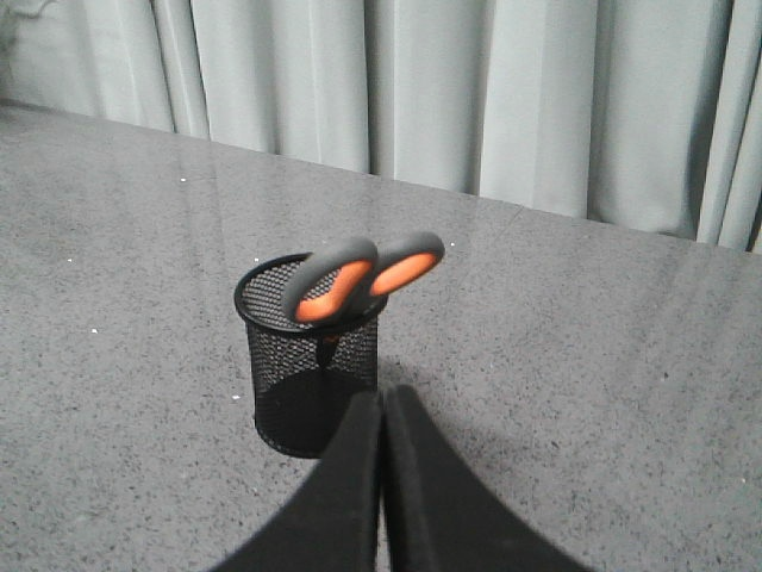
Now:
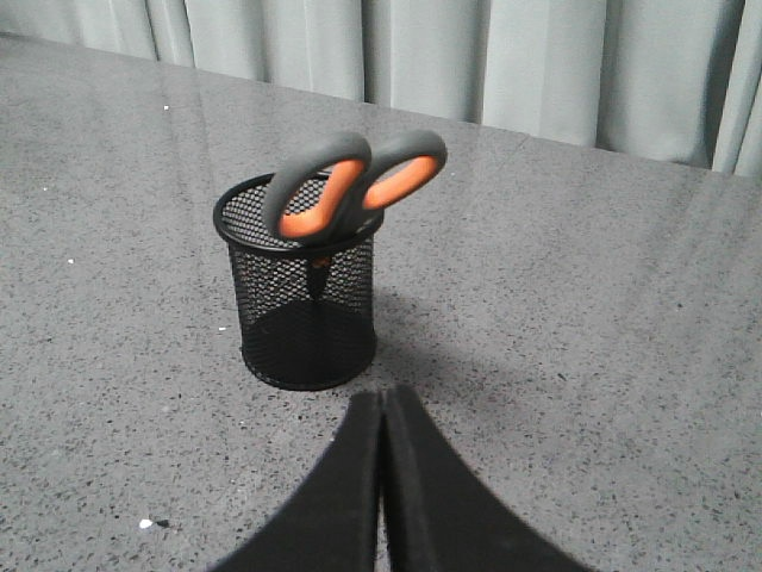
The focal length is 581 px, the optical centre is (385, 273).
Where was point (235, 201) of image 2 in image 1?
[253, 283]
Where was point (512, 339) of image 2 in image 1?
[508, 407]
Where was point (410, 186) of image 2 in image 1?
[411, 276]
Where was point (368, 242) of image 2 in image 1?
[373, 321]
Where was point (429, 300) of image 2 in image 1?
[430, 369]
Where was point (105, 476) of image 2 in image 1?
[127, 540]
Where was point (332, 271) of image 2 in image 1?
[341, 346]
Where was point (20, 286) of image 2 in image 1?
[48, 356]
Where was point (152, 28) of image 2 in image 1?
[171, 104]
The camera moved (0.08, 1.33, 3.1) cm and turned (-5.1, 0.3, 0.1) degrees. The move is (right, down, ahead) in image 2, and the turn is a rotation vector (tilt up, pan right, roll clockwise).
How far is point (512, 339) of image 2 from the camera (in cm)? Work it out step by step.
Match in image 1: (508, 407)
Lens distortion: small
Corrected for the turn = (508, 407) rotated by (5.1, -0.3, -0.1) degrees = (503, 353)
Parallax in y = 353 - 339 = 14 px
Pixels from centre = 353 - 273 = 80 px
Depth = (focal length * move down - pixels from centre * move ahead) / parallax = (581 * 1.33 - 80 * 3.1) / 14 = (772.73 - 248) / 14 = 524.73 / 14 = 37.5 cm
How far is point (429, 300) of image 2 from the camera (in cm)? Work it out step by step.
Match in image 1: (430, 369)
Lens distortion: small
Corrected for the turn = (430, 369) rotated by (5.1, -0.3, -0.1) degrees = (427, 316)
Parallax in y = 316 - 300 = 16 px
Pixels from centre = 316 - 273 = 43 px
Depth = (focal length * move down - pixels from centre * move ahead) / parallax = (581 * 1.33 - 43 * 3.1) / 16 = (772.73 - 133.3) / 16 = 639.43 / 16 = 40.0 cm
